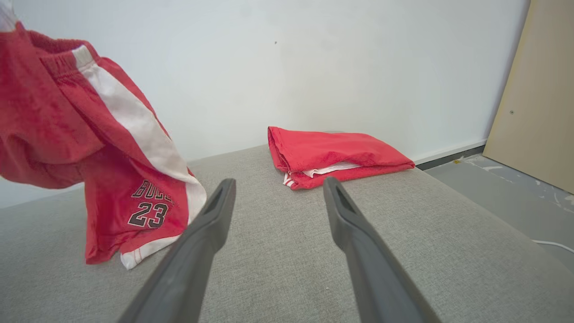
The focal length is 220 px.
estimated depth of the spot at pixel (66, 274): 21.8cm
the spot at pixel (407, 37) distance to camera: 62.2cm
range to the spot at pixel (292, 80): 59.1cm
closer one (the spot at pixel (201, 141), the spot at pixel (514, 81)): the spot at pixel (201, 141)
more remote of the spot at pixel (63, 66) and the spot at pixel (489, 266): the spot at pixel (489, 266)
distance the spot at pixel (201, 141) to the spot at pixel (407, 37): 65.5cm
